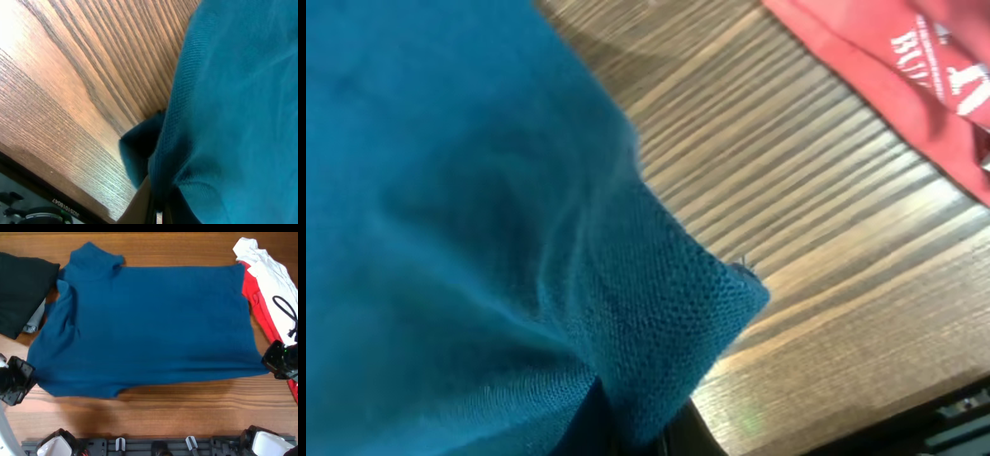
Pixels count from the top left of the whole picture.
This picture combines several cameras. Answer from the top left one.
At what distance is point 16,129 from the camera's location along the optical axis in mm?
219

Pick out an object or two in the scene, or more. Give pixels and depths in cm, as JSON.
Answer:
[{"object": "blue cloth", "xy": [260, 106], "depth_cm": 27.3}]

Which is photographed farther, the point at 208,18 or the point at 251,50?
the point at 251,50

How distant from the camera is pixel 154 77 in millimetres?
223

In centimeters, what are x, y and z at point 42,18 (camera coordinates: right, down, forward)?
(-9.2, -8.1, 17.9)

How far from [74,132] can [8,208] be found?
0.349 ft

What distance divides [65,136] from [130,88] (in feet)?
0.30

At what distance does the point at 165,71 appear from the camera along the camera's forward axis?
0.730 ft

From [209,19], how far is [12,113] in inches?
8.68

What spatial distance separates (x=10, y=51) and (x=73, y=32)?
0.06m

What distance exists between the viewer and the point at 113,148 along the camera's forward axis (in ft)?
0.83

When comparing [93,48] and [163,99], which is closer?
[93,48]

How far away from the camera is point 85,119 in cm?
22.9

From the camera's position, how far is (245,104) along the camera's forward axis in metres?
0.26

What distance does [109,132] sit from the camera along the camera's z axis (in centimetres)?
24.2

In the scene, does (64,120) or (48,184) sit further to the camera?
(48,184)

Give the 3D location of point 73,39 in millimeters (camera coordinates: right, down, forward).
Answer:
(-70, -67, 191)

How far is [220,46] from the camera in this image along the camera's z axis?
217mm
